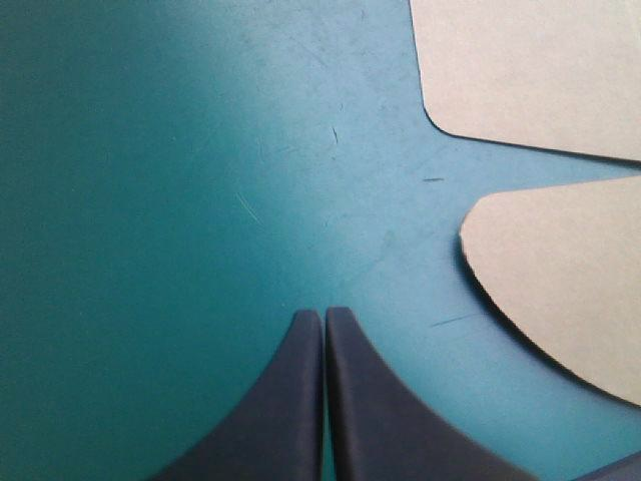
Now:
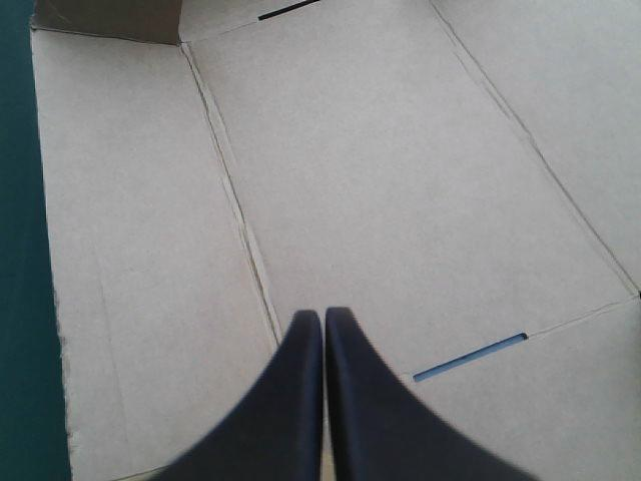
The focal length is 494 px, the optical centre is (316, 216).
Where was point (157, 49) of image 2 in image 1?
out of view
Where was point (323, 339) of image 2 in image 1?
on the gripper
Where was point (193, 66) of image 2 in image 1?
out of view
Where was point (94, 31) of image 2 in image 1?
out of view
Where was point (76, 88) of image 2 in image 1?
out of view
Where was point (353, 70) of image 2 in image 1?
out of view
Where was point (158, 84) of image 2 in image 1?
out of view
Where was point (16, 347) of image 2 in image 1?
out of view
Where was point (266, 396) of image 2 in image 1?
on the gripper
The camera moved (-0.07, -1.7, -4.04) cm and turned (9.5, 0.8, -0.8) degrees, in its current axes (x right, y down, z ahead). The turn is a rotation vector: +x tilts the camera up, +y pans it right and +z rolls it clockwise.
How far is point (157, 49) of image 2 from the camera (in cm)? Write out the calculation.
Match in image 1: out of view, so can't triangulate
Depth ≈ 35.7 cm
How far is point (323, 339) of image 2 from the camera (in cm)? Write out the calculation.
Match in image 1: it moves with the camera, so can't triangulate
Depth ≈ 10.1 cm
